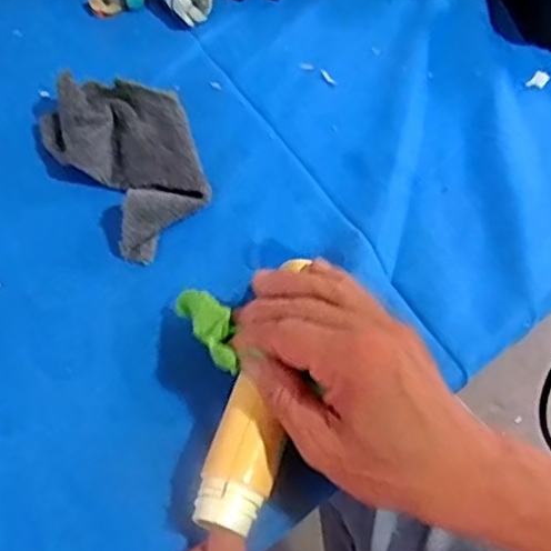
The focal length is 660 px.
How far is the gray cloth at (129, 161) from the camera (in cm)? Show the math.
Endpoints: (63, 71), (174, 224)
Actual size ≈ 12.5 cm
Apparent size = √((174 - 63)² + (224 - 71)²) = 189 px
Depth = focal length · actual size / apparent size = 660 · 12.5 / 189 = 43.7 cm
